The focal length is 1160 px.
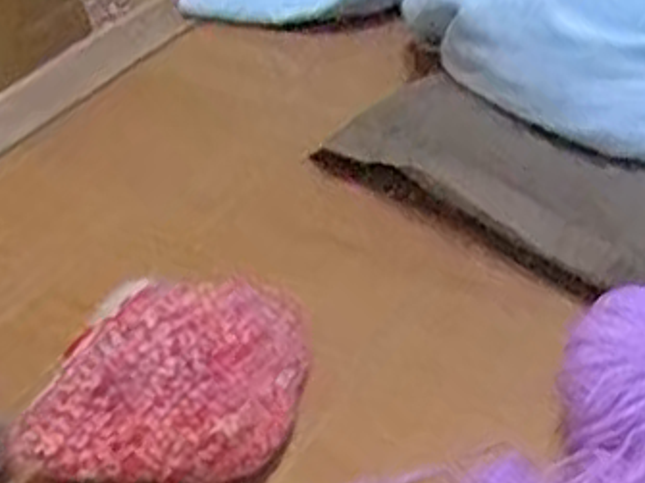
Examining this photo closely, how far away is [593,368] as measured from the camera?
2.180 feet

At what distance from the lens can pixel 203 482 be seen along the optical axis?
26.09 inches

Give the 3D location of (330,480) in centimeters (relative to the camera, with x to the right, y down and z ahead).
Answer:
(0.4, 14.3, 69.4)

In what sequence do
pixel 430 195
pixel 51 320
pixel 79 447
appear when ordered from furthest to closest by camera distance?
pixel 430 195 → pixel 51 320 → pixel 79 447

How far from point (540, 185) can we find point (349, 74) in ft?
0.766

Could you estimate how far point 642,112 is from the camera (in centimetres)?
81.9

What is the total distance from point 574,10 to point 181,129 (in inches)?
15.10

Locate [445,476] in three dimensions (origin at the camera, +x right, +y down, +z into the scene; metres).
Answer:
(0.073, 0.139, 0.678)

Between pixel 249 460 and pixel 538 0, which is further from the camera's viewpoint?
pixel 538 0

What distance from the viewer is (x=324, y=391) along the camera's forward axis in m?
0.741

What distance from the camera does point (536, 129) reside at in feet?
2.803

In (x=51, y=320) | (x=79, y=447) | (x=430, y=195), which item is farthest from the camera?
(x=430, y=195)

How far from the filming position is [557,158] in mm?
848

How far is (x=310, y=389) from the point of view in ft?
2.431

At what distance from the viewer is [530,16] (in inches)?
32.88

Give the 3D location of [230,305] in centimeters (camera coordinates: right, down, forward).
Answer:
(-5.7, 3.9, 72.3)

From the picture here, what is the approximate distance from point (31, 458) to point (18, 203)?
15.87 inches

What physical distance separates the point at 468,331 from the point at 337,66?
333 millimetres

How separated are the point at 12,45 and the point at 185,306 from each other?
4.016 ft

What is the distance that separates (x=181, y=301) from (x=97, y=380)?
72 millimetres

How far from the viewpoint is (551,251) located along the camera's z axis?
852 millimetres

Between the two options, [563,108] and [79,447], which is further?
[563,108]
